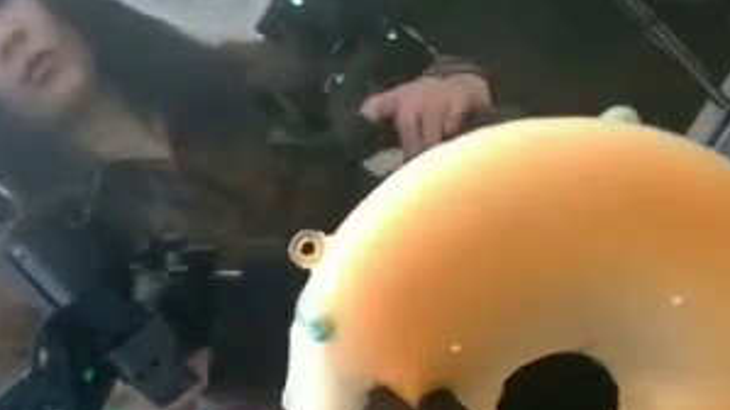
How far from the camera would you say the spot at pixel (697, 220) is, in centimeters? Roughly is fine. 11 cm
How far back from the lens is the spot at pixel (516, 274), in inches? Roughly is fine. 4 in
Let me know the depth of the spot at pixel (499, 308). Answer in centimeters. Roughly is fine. 11 cm
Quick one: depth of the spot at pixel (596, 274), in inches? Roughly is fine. 4 in
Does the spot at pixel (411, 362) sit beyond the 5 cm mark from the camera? Yes
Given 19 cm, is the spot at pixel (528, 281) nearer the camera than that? Yes
